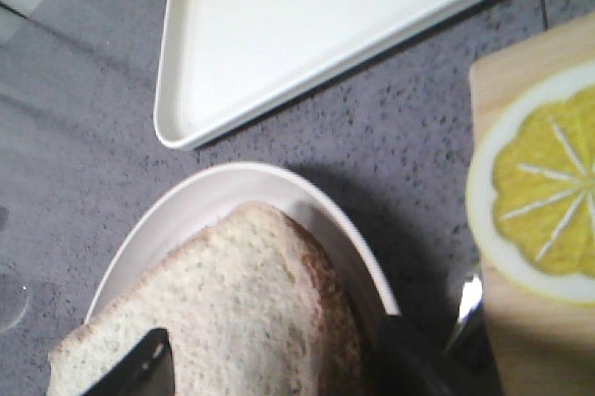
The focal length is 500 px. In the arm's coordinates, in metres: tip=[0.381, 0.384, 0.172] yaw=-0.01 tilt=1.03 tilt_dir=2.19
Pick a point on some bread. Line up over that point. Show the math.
Bread: at (248, 297)
Where the gripper would land: (364, 371)
Offset right in the image ≈ -0.030 m
Offset up in the image ≈ 0.024 m
Image right, in the arm's axes = (cos(yaw), sin(yaw)) = (cos(-0.01), sin(-0.01)) = (1.000, -0.010)
Image up, in the arm's axes = (-sin(yaw), cos(yaw)) = (0.010, 1.000)
Move = offset right × image right + offset up × image up = -0.030 × (1.000, -0.010) + 0.024 × (0.010, 1.000) = (-0.030, 0.024) m
New position = tip + move = (0.381, 0.384) + (-0.030, 0.024) = (0.351, 0.408) m
Distance to move = √((-0.030)² + 0.024²) = 0.038 m
Lined up already (within 0.02 m)? 0.038 ≥ 0.02, so no
